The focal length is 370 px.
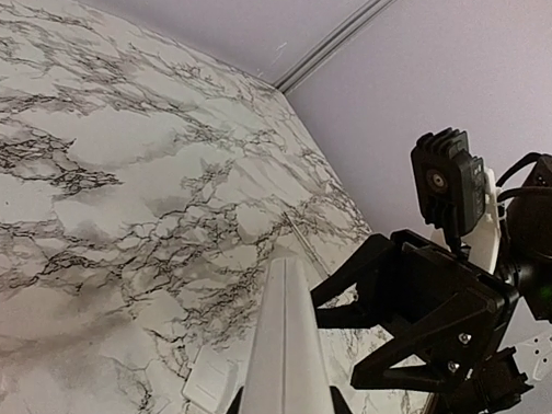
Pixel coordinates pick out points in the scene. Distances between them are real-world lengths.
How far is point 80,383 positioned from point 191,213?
0.203 metres

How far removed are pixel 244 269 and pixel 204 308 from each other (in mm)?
79

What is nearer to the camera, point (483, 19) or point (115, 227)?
point (115, 227)

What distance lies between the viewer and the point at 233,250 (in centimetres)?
36.8

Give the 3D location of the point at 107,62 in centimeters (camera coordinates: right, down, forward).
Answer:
(-20.1, -17.2, 38.9)

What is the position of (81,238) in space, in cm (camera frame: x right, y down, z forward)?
(-13.9, 2.2, 24.0)

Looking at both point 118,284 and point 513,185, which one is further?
point 513,185

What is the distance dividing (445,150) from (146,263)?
225mm

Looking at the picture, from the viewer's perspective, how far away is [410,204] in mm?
749

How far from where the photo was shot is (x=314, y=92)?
87.5cm

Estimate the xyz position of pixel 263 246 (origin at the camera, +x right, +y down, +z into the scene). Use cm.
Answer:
(-1.4, 4.5, 41.2)

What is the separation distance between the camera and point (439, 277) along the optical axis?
19.9 centimetres

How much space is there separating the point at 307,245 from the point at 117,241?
281mm

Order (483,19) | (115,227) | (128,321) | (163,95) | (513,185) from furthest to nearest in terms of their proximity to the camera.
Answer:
(483,19), (513,185), (163,95), (115,227), (128,321)

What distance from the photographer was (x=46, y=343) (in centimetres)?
17.7

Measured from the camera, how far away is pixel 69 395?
0.168 m

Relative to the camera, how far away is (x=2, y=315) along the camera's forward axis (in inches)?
6.47

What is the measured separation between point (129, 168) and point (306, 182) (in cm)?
35.7

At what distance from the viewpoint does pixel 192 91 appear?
0.509 metres

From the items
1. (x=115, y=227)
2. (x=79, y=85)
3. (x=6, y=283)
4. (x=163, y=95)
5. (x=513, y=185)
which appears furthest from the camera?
(x=513, y=185)

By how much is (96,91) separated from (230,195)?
19.1 cm

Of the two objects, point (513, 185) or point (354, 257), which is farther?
point (513, 185)

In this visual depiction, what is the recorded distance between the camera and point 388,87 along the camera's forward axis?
77.7 cm
